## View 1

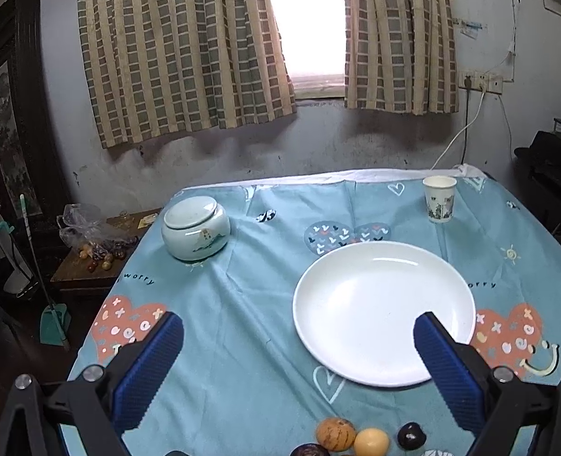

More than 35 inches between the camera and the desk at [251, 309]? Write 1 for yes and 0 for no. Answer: 0
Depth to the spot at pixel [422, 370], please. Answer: 11 inches
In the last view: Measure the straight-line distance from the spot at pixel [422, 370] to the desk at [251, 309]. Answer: 10 inches
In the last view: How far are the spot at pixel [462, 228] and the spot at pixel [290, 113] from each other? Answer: 31 inches
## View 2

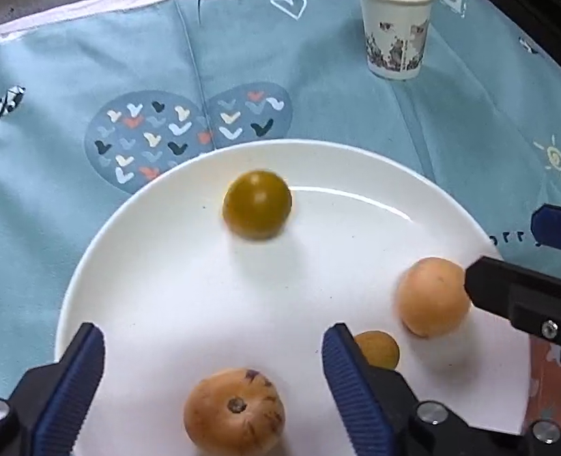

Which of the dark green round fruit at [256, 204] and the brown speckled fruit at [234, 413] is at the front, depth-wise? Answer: The brown speckled fruit
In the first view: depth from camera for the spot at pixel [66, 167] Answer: 49 inches
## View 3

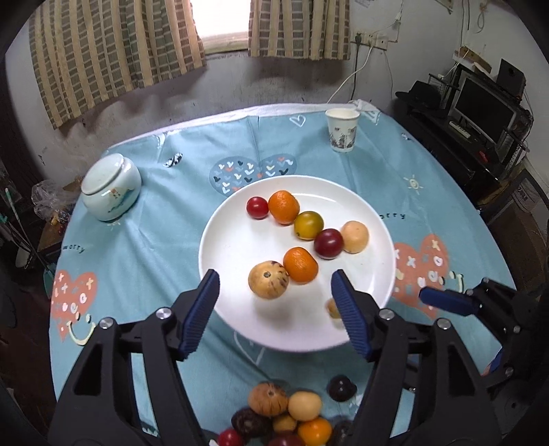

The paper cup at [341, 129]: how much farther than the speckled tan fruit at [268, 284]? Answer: 6 inches
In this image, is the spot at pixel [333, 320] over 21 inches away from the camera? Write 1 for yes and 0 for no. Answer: 0
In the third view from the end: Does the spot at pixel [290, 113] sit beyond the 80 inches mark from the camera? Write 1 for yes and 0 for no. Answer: 0
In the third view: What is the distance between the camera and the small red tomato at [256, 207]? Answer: 12 inches
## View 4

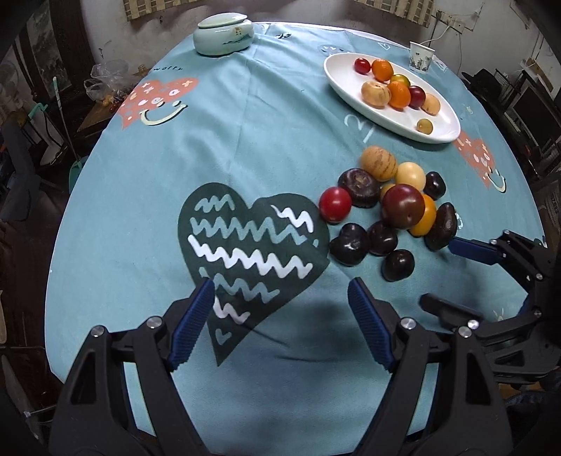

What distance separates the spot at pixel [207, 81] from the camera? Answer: 11 inches
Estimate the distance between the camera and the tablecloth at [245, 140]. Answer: 9 inches
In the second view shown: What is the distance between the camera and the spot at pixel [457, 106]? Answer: 14 inches
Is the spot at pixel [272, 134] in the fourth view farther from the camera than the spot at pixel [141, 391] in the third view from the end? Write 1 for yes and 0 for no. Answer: 1
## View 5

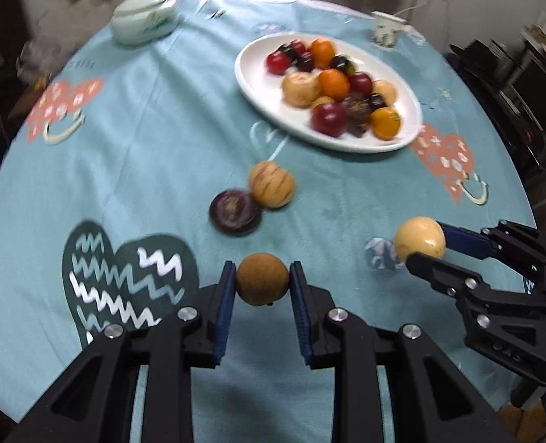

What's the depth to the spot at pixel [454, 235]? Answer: 6 inches
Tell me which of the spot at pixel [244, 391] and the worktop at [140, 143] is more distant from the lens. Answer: The worktop at [140, 143]
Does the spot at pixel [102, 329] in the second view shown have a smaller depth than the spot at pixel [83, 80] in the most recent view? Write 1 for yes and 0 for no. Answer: 1
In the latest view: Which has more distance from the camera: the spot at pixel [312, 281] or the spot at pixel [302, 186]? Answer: The spot at pixel [302, 186]
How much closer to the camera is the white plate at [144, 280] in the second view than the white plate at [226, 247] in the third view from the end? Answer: 2 inches
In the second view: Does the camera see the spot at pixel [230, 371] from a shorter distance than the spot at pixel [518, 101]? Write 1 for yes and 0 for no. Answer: 1
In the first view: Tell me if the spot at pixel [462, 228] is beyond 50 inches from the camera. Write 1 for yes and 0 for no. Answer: 0
